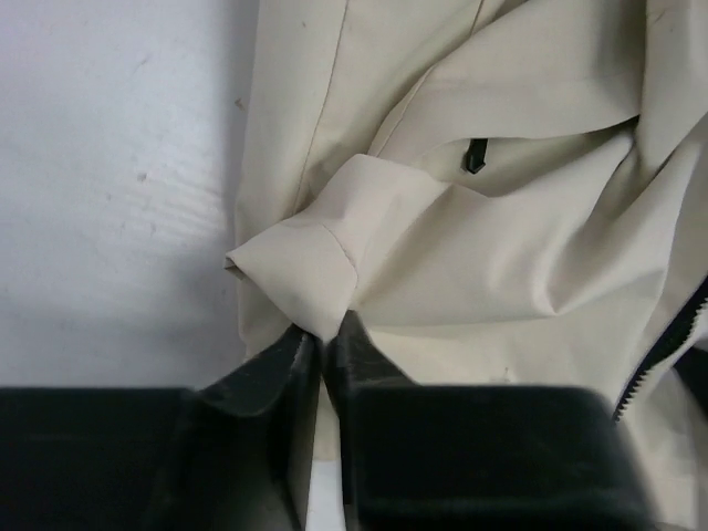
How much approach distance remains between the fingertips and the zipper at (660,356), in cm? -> Something like 3.1 centimetres.
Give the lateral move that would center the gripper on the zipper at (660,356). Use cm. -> Something like 17.7 centimetres right.
